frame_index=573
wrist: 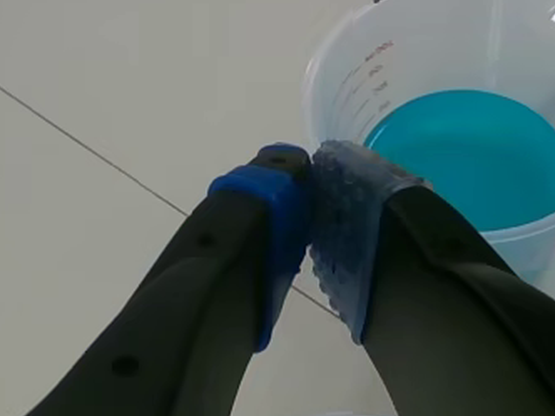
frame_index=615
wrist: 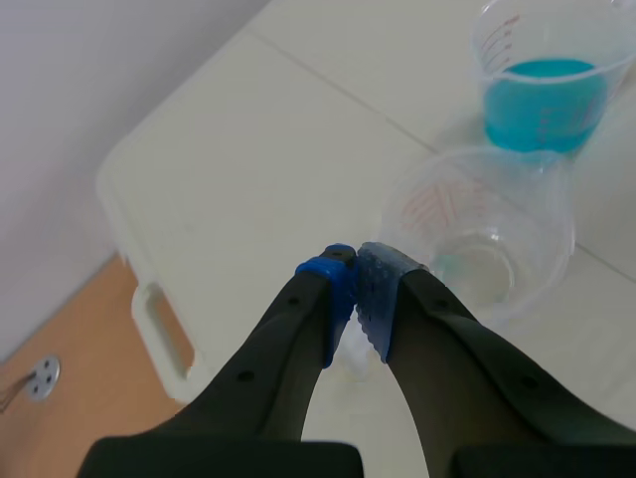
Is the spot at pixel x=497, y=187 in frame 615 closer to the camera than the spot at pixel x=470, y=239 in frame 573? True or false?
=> false
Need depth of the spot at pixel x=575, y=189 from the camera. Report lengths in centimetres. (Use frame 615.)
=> 27.5 cm
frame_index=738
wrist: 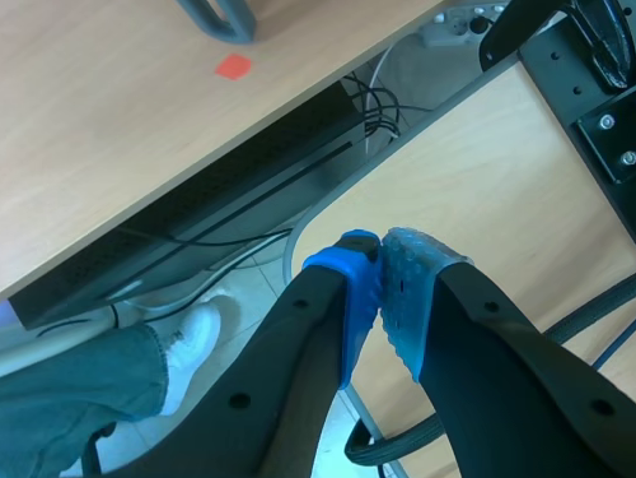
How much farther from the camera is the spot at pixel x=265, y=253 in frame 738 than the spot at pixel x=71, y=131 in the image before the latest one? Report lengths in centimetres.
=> 55.0 cm
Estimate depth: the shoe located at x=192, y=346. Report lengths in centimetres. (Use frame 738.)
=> 107.4 cm
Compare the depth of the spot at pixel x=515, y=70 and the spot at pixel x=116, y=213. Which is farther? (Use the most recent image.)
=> the spot at pixel x=116, y=213
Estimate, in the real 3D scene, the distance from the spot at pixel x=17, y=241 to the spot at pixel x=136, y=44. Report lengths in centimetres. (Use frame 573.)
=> 12.5 cm
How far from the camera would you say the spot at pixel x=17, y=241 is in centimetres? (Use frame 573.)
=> 33.4 cm
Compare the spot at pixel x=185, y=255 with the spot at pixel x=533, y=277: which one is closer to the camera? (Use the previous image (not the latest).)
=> the spot at pixel x=533, y=277
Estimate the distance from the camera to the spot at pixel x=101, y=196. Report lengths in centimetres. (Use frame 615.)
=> 47.9 cm
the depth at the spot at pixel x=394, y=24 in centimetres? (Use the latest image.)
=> 39.1 cm
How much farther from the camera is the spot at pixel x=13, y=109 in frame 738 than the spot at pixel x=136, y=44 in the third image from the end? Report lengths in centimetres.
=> 6.8 cm
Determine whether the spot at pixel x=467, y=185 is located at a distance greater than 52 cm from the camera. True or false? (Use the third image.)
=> false
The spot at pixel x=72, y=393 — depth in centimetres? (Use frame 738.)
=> 82.8 cm
